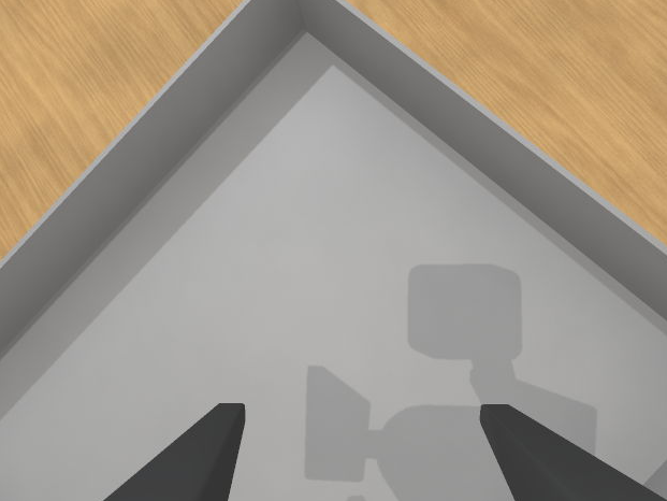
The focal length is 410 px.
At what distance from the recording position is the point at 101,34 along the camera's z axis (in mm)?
212

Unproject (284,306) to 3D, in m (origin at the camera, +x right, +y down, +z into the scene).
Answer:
(-0.022, 0.025, 0.181)

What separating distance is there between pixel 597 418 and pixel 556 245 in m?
0.069

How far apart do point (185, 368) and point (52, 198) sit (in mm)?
113

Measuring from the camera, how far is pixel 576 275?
17.1cm

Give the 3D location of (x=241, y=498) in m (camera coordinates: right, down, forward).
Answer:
(-0.040, 0.106, 0.172)

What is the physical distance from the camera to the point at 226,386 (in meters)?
0.179

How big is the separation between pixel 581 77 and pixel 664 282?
0.313 ft

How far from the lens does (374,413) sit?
0.562 ft

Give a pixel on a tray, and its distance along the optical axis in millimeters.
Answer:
(315, 306), 179 millimeters

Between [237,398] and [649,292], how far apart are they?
0.555ft

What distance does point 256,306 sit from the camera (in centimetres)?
18.2

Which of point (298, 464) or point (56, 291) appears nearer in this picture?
point (298, 464)

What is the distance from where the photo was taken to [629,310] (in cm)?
16.7

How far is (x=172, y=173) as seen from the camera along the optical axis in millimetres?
195

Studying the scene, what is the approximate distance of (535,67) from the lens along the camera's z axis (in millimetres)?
187
